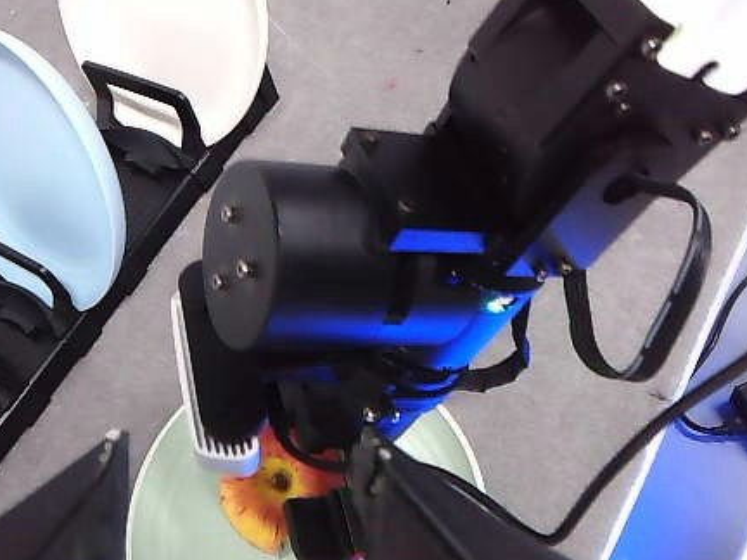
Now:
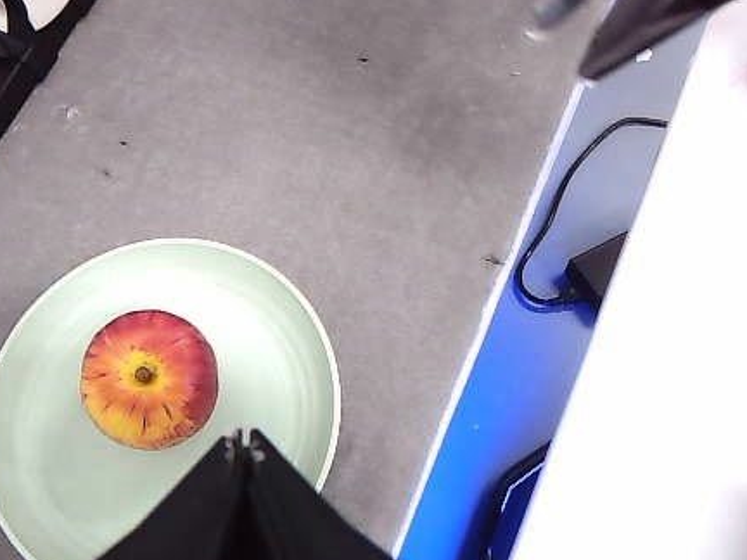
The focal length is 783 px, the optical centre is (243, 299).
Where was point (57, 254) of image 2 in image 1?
hidden
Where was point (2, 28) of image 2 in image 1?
[177, 143]
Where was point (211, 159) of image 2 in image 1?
hidden
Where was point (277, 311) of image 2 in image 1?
[424, 430]
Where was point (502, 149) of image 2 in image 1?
[669, 280]
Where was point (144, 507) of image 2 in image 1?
out of view
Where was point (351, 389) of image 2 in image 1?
hidden
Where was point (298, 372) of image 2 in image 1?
hidden
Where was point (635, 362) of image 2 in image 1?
out of view
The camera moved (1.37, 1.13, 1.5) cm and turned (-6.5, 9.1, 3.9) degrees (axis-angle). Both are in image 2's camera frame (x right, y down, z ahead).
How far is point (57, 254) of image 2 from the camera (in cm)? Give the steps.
Match in image 1: hidden, so can't triangulate
Depth ≈ 50.4 cm
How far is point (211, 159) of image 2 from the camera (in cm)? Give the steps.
Match in image 1: hidden, so can't triangulate
Depth ≈ 50.8 cm
